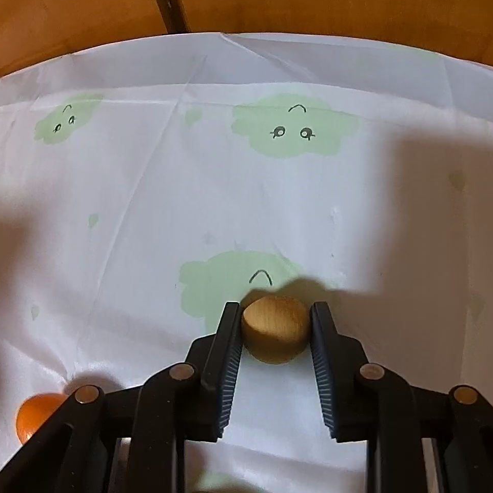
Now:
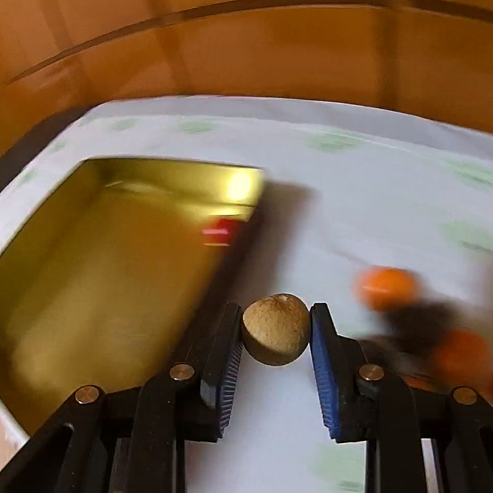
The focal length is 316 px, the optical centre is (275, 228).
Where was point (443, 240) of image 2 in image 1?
[179, 303]
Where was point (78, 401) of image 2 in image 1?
on the gripper
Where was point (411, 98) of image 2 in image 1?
[200, 6]
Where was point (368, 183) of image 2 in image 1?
[78, 190]
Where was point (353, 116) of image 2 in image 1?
[108, 62]
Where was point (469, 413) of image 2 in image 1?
on the gripper
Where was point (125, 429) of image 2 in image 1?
on the gripper
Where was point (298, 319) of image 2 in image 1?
on the gripper
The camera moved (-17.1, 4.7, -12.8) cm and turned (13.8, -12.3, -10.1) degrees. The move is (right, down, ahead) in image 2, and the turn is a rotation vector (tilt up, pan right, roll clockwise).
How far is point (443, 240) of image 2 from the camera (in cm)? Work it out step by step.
Match in image 1: (179, 303)
Lens distortion: too large to triangulate
Depth by eye: about 25.3 cm
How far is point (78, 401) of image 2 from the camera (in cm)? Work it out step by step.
Match in image 1: it moves with the camera, so can't triangulate
Depth by eye: about 6.0 cm
